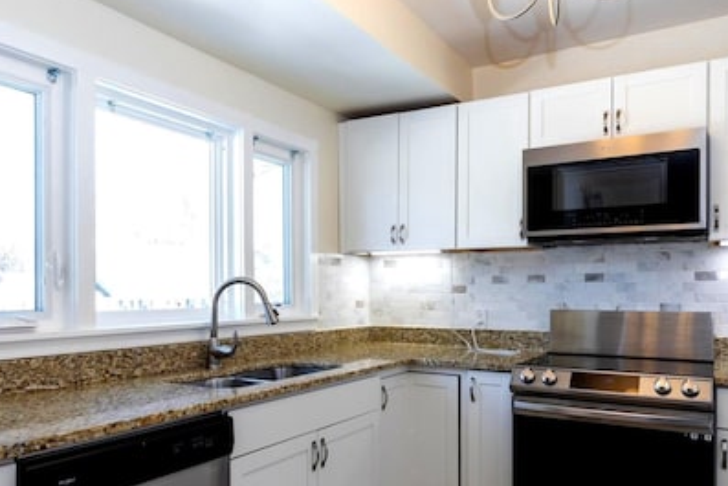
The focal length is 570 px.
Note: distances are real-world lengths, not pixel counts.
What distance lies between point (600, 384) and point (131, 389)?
1700 millimetres

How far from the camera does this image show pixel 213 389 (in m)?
1.89

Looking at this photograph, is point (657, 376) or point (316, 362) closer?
point (657, 376)

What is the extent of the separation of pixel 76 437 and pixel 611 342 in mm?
2346

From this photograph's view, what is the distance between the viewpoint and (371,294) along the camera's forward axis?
3522 mm

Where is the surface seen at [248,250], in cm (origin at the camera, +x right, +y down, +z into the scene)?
(-53, 4, 266)

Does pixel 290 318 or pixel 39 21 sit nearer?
pixel 39 21

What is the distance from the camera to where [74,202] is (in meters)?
2.00

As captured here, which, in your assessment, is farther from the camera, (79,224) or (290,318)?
(290,318)

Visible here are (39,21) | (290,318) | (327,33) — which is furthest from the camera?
(290,318)

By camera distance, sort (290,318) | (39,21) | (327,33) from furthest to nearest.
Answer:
(290,318), (327,33), (39,21)

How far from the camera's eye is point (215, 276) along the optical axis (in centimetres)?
261

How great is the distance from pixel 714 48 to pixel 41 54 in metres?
2.82

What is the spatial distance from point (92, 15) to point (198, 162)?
708mm

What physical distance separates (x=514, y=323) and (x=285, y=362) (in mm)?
1263

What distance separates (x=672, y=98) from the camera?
2.50 meters

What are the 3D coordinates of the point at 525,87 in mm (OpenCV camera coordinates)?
(896, -850, 3206)

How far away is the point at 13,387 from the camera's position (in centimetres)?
173

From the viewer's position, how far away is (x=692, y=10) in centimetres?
266

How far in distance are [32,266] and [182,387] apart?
2.11 feet

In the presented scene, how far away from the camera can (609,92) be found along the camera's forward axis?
8.64 ft

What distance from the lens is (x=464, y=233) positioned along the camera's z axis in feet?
9.68

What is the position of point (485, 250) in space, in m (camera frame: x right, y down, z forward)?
(0.64, 0.05, 2.99)
